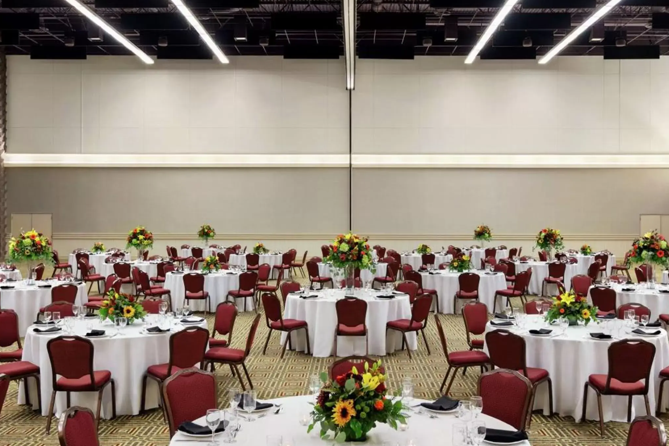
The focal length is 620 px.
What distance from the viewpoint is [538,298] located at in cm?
1408

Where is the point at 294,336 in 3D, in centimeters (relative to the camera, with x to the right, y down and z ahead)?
(-62, 176, 969)

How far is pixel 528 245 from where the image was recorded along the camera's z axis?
896 inches

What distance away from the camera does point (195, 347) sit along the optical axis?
635cm

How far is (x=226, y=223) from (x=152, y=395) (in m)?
16.4

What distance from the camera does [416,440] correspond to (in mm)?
3485

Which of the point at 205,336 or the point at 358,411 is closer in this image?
the point at 358,411

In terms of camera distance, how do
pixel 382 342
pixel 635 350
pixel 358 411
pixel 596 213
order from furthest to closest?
pixel 596 213, pixel 382 342, pixel 635 350, pixel 358 411

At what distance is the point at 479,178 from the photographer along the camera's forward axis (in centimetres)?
2270

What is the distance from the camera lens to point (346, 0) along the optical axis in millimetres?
12125

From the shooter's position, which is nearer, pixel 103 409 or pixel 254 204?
pixel 103 409

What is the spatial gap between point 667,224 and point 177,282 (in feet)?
60.3

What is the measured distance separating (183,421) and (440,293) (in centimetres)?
944

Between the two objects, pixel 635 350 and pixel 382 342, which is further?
pixel 382 342

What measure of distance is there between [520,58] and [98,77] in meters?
15.1

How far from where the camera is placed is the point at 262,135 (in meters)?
22.8

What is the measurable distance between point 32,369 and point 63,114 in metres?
18.9

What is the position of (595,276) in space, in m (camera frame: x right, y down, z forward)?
(5.61, 1.15, 13.28)

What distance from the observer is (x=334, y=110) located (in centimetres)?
2276

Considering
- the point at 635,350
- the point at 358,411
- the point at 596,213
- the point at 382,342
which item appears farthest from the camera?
the point at 596,213

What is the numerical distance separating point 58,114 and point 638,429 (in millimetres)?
23514

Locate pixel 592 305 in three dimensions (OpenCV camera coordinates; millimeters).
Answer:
(3744, 1197, 8956)

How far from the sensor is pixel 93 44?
20580 millimetres
